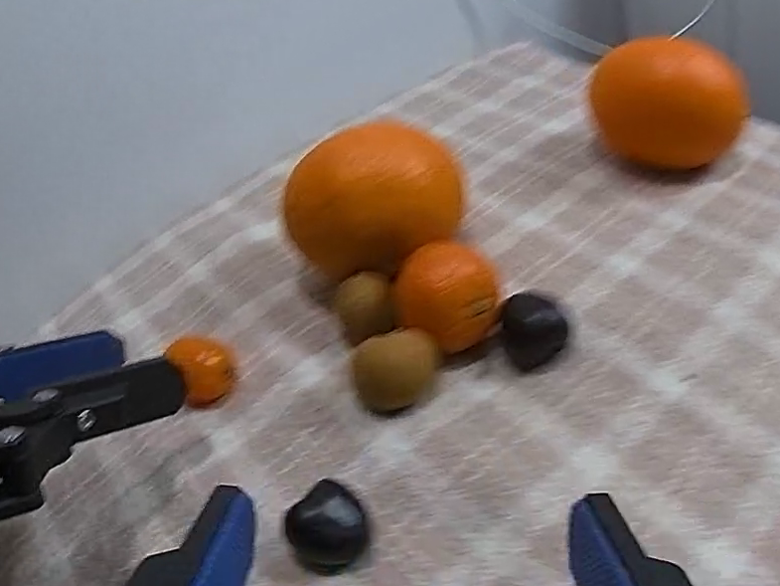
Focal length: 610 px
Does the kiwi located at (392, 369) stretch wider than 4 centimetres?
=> no
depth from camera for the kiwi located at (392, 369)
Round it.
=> 0.19 metres
